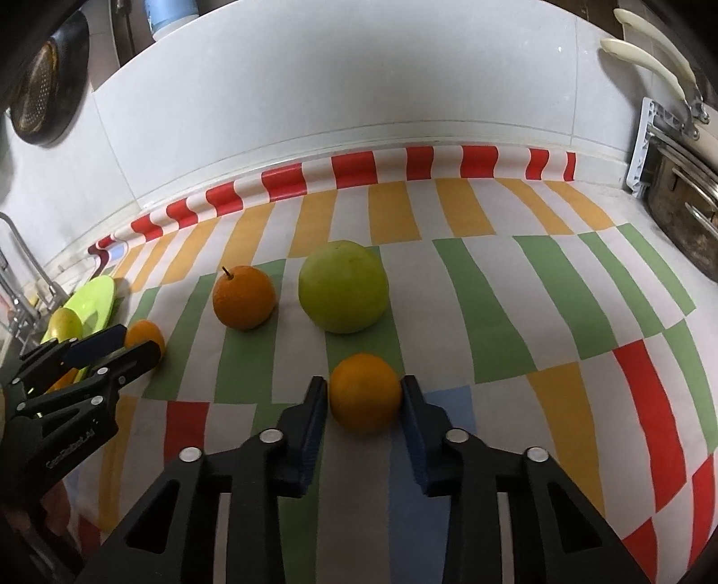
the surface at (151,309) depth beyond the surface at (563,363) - 74 millimeters
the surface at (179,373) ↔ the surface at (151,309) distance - 93 millimeters
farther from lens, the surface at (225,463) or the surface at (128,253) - the surface at (128,253)
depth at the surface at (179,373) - 149 millimeters
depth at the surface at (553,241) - 185 millimeters
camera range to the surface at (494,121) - 231 millimeters
